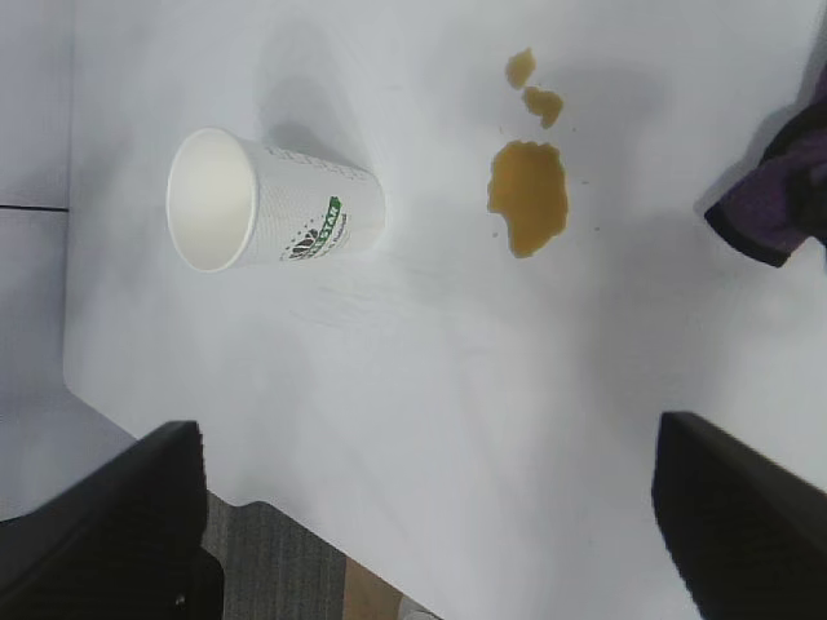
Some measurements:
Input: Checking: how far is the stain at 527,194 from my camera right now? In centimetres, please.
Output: 36.4 centimetres.
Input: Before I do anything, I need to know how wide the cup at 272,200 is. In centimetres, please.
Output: 6.5 centimetres.
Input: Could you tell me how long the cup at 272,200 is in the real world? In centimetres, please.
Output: 12.9 centimetres.
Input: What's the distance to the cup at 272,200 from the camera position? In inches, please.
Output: 13.2 inches.
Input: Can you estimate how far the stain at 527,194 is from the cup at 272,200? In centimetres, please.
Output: 13.8 centimetres.
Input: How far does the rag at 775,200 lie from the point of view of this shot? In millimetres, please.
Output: 259 millimetres.
